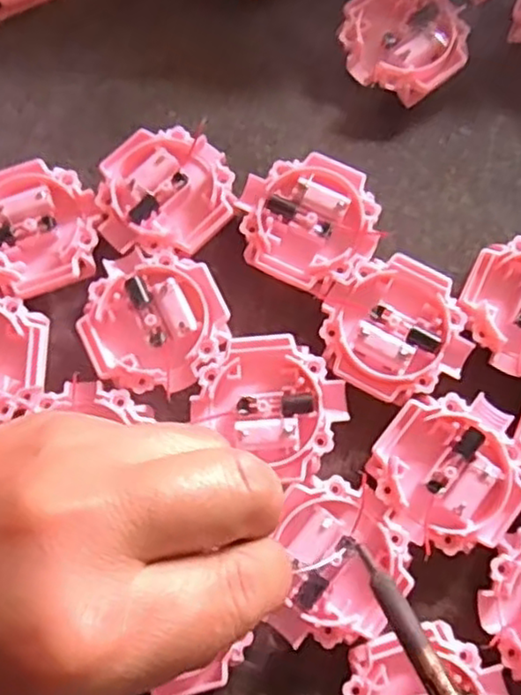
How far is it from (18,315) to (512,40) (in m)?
0.23

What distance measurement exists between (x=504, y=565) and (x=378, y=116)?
183mm

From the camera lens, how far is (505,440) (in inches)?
9.28

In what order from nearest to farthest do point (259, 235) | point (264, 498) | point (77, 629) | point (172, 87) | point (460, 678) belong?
point (77, 629), point (264, 498), point (460, 678), point (259, 235), point (172, 87)

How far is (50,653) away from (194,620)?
0.03 m

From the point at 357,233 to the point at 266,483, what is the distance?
0.401 feet

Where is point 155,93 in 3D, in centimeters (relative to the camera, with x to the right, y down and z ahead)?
(-4.6, -11.1, 28.5)

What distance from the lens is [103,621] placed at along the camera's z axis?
0.462 feet

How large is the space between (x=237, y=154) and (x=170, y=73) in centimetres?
5.1

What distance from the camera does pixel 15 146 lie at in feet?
0.92

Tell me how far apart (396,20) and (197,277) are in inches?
5.50

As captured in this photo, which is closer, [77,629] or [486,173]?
[77,629]

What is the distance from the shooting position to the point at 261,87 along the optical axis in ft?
0.93

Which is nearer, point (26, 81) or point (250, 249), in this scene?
point (250, 249)

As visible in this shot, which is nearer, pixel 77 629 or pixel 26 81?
pixel 77 629

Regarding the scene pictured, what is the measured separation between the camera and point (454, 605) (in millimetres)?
238

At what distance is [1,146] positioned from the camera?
280 millimetres

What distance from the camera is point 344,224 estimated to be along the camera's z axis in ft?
0.83

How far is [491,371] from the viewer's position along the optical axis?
9.67 inches

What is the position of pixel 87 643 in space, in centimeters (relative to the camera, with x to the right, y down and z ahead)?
(-3.5, 5.9, 13.8)

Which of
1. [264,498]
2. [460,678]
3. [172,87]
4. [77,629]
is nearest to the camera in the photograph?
[77,629]

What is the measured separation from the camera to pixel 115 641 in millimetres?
141

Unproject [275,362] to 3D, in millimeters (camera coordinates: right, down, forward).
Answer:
(6, 5, 245)
